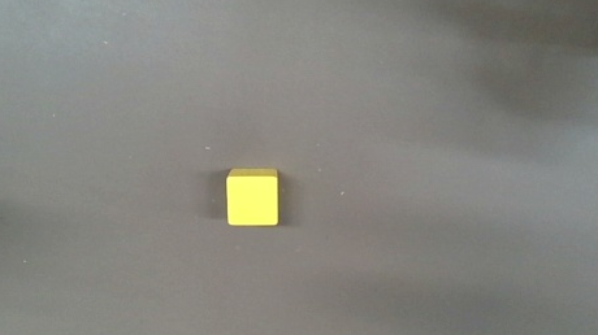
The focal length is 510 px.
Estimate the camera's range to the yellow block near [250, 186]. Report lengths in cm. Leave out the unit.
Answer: 48.7
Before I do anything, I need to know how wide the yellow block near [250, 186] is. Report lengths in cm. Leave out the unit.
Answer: 4.8
